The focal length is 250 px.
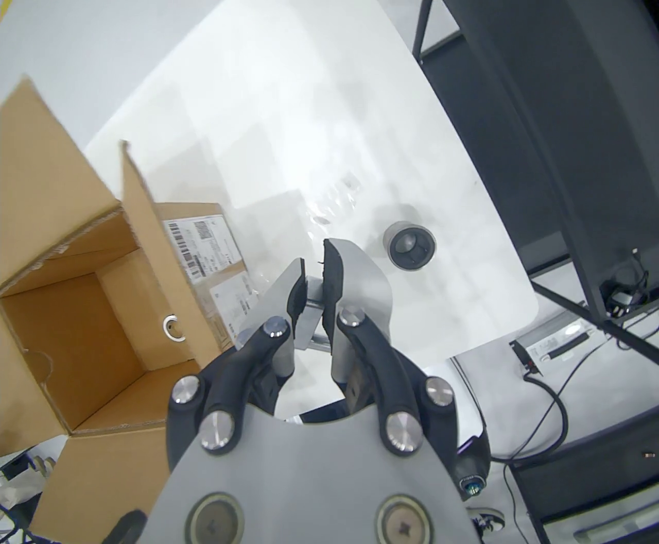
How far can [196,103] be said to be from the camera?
35.4 centimetres

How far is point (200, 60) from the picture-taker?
13.36 inches

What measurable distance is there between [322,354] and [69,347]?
408 mm

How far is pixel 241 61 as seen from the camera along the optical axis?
1.079ft

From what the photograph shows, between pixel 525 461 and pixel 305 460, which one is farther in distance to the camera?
pixel 525 461

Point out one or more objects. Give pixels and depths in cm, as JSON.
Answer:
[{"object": "table", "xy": [308, 119], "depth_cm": 32.9}, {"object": "small dark cylinder", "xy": [409, 247], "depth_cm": 28.2}]

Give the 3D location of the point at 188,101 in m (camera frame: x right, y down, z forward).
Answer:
(-0.195, -0.236, 0.356)

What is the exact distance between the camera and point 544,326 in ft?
2.732

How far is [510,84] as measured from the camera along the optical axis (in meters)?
0.409

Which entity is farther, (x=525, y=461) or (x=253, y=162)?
(x=525, y=461)

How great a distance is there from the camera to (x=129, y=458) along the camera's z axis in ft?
0.880

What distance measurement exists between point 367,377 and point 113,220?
0.952ft

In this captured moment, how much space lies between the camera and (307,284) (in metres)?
0.120

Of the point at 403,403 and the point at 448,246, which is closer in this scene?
the point at 403,403

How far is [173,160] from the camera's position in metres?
0.381

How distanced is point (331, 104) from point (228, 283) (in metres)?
0.274

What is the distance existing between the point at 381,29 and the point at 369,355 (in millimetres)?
388

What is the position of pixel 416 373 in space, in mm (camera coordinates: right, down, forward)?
(31, 36, 77)
